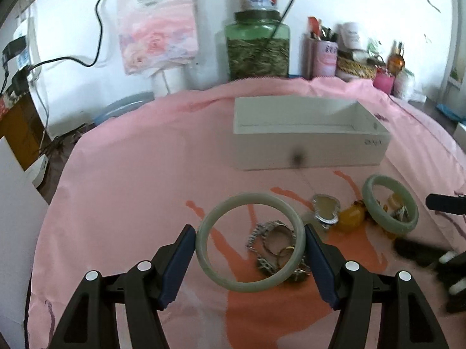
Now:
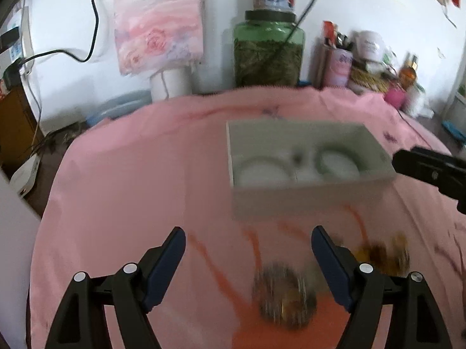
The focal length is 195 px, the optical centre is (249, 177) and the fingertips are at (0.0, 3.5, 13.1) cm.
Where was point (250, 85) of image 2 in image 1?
[243, 78]
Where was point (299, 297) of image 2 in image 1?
[294, 261]
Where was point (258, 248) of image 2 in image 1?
[253, 208]
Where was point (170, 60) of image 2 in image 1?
[170, 59]
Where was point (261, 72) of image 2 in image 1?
[252, 66]
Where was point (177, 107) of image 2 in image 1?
[179, 99]
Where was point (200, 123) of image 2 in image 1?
[200, 112]
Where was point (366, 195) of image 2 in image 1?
[359, 164]
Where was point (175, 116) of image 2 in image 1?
[176, 107]
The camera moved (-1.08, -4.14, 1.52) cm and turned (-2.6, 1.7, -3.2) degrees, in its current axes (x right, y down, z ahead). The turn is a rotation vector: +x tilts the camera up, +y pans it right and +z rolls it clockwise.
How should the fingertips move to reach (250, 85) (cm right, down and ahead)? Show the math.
Match in image 1: (243, 78)
Lens distortion: too large to triangulate
Depth by eye ≈ 29.6 cm
Right of the camera ≈ 0.2 cm
Down from the camera ≈ -15.3 cm
Offset = (right, down, depth) - fingertips = (0.2, -15.3, 29.6) - (0.0, 3.5, 13.1) = (0.2, -18.8, 16.5) cm
Between the fingers? no
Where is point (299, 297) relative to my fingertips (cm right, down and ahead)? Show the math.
Match in image 1: (294, 261)
Lens distortion: too large to triangulate
Depth by eye ≈ 13.1 cm
Right of the camera ≈ 4.1 cm
Down from the camera ≈ 9.6 cm
Offset = (right, down, depth) - fingertips = (4.1, 9.6, 13.1) - (0.0, 3.5, 13.1) = (4.1, 6.1, 0.0) cm
Between the fingers? no
